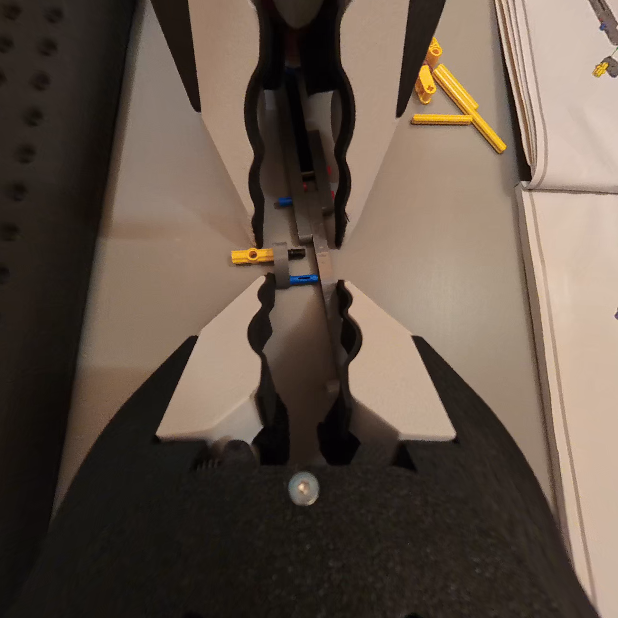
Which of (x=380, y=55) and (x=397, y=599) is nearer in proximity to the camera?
(x=397, y=599)

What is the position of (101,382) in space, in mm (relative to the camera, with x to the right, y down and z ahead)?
(-113, 40, 141)

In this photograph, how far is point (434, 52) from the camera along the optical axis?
0.570ft

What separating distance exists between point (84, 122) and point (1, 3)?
0.08 meters

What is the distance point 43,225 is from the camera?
0.433ft

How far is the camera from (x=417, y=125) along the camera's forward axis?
0.17 meters

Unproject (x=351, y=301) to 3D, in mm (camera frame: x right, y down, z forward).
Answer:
(19, -3, 114)

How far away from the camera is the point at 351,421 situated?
7.3 cm

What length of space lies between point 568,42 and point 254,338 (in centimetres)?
29.1

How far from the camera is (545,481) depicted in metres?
0.14

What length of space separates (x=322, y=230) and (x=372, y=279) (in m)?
0.04

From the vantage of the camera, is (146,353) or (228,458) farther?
(146,353)

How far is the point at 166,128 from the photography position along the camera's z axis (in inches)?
6.41

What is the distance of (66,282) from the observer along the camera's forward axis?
0.14 metres

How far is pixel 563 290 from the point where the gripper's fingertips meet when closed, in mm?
154

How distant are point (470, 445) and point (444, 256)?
0.418ft

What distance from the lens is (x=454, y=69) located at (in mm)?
179

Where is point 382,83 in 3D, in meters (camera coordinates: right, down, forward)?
(0.029, -0.089, 0.102)

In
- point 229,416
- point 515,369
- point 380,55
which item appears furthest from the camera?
point 515,369

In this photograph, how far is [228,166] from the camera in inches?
4.74

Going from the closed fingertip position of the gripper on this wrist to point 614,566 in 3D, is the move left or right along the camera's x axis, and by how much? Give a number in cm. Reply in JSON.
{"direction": "right", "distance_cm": 16.2}

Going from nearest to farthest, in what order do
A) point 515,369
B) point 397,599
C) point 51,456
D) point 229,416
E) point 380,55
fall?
1. point 397,599
2. point 229,416
3. point 380,55
4. point 51,456
5. point 515,369

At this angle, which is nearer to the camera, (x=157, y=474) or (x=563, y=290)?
(x=157, y=474)

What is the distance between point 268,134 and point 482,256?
156 millimetres

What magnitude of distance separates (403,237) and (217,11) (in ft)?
0.42

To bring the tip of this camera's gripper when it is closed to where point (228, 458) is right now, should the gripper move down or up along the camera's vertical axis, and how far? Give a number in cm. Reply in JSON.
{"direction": "down", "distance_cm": 4.8}

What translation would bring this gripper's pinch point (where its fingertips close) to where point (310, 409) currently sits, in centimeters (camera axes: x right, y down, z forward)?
(0.2, 7.1, -0.8)
